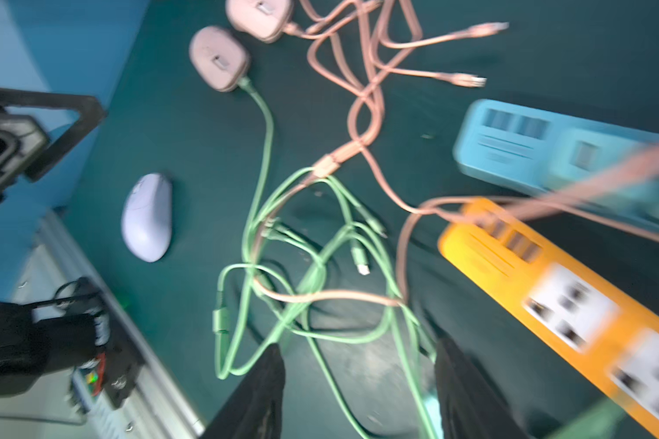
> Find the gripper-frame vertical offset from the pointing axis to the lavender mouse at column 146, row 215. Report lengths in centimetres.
10.2 cm down
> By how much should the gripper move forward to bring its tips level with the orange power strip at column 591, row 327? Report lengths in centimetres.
5.9 cm
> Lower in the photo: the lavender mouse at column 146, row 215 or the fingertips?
the fingertips
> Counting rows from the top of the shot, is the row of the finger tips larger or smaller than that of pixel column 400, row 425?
smaller
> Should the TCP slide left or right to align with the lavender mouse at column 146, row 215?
left
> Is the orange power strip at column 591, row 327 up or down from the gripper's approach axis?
down
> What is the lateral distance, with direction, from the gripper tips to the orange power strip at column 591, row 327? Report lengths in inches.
5.4 in right
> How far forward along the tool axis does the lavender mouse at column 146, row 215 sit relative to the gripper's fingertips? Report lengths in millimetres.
265 mm
